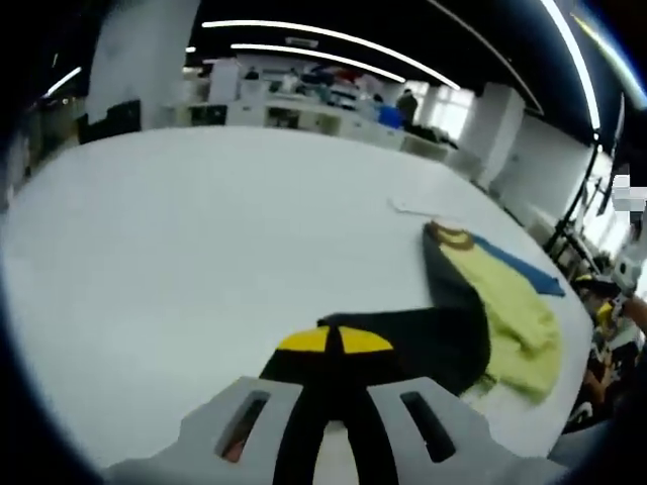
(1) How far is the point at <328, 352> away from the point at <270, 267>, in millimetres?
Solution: 169 mm.
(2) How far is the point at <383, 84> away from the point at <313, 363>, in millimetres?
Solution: 6811 mm.
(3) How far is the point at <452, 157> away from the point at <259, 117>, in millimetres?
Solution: 2231 mm.
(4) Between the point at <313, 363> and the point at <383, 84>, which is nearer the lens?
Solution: The point at <313, 363>.
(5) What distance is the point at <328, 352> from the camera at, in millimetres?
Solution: 85 mm.
